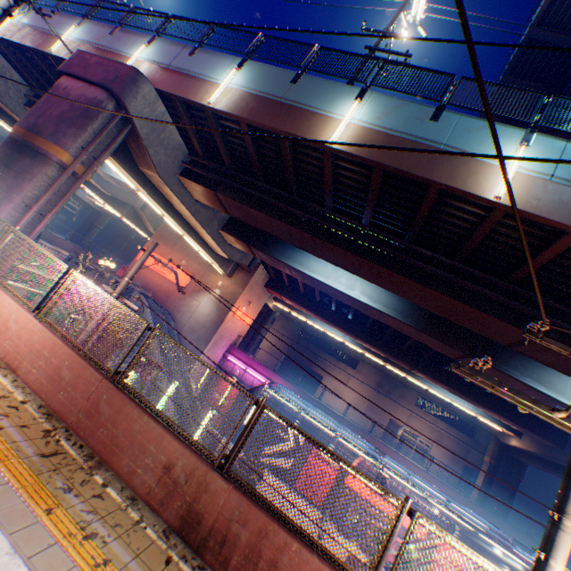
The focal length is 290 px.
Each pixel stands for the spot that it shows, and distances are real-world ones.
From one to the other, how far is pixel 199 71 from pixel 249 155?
3556mm

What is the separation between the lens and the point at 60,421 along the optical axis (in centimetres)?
507

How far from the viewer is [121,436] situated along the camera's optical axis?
4855mm

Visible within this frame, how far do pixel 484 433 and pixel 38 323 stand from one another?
2024 inches

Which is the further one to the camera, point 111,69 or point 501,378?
point 501,378

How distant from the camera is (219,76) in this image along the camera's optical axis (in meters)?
11.1

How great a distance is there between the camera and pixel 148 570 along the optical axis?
353cm

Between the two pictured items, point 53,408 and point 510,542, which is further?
point 510,542

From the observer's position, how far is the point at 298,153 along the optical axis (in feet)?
35.2

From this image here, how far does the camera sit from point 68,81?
1145 cm

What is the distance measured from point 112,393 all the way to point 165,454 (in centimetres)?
149

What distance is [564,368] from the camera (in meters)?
10.3

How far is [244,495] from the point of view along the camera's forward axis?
14.0ft

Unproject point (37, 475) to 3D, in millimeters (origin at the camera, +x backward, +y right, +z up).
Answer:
(-3859, -3347, -2575)

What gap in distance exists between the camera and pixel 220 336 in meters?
26.3

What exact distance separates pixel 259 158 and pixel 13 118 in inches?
789

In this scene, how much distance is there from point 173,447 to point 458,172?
9.45m

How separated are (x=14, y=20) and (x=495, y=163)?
24554mm

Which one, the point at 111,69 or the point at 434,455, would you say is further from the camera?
the point at 434,455

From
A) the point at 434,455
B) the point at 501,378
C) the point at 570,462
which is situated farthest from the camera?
the point at 434,455

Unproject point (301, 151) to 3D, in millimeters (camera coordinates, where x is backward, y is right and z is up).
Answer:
(-10383, 568, 4883)

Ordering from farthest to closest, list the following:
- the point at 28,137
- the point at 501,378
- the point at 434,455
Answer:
the point at 434,455
the point at 501,378
the point at 28,137

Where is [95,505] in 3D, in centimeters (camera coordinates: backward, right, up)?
(-395, -263, -305)
